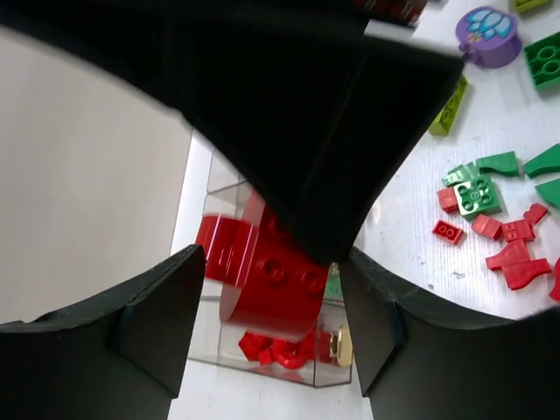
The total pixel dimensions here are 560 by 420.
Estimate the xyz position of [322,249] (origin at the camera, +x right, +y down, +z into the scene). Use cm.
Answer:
(1.4, 1.2, 12.0)

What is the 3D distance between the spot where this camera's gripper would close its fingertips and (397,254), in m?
0.252

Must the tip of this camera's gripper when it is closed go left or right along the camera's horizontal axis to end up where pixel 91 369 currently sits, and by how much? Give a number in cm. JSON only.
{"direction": "left", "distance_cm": 3.0}

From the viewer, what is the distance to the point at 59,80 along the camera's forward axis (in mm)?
549

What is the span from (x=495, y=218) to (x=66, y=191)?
1.912ft

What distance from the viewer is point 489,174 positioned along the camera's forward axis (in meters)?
0.324

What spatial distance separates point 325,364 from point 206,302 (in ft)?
0.711

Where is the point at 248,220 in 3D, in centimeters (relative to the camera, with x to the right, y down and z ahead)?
(-1.4, 0.2, 14.1)

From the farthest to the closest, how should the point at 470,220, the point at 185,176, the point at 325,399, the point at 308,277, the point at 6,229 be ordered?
the point at 185,176, the point at 6,229, the point at 325,399, the point at 470,220, the point at 308,277

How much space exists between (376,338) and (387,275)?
0.89 inches

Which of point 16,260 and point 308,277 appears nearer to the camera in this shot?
point 308,277

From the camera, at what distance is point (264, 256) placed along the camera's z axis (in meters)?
0.121

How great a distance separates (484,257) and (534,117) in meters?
0.139

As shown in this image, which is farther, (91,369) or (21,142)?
(21,142)

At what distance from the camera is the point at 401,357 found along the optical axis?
0.070 meters

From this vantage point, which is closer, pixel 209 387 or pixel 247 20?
pixel 247 20

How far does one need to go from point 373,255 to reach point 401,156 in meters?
0.302

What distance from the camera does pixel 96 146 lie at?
58.2 centimetres

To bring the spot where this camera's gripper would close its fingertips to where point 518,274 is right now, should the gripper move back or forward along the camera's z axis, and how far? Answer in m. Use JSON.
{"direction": "forward", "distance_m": 0.128}

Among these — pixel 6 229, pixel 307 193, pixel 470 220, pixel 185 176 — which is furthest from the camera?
pixel 185 176

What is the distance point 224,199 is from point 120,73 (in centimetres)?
47.8

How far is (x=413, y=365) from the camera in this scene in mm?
63

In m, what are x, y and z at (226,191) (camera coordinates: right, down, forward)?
(-0.087, -0.036, 0.529)

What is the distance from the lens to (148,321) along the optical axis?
89 millimetres

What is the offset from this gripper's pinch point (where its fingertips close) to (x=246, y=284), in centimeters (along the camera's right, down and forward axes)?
(-0.7, 0.8, -3.1)

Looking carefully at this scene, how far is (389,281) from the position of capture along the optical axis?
0.323 feet

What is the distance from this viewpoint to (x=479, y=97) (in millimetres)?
355
